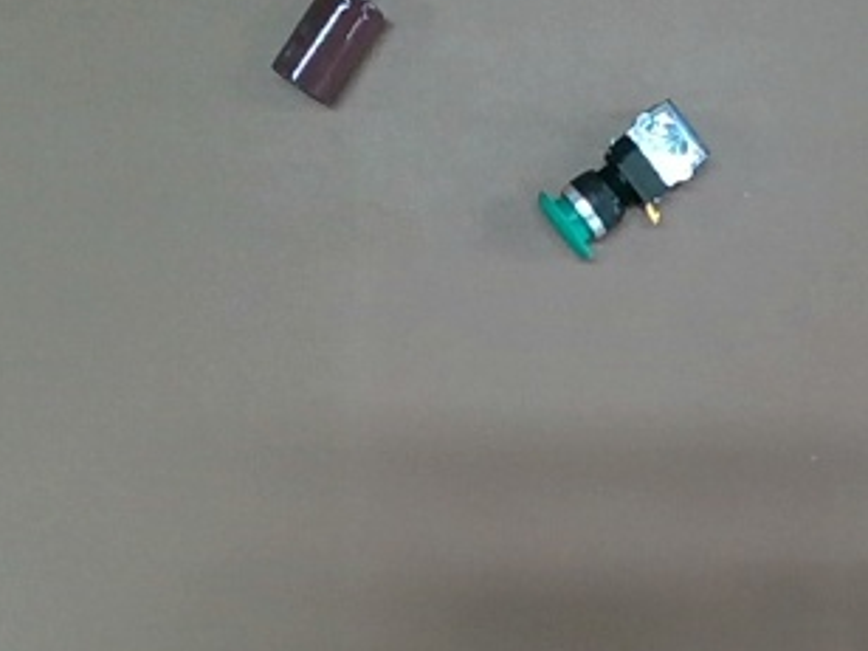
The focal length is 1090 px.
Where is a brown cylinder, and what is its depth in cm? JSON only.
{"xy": [339, 32], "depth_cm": 50.1}
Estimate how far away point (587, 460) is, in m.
0.553
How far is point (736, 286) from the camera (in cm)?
54.0
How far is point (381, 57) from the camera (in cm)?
52.3
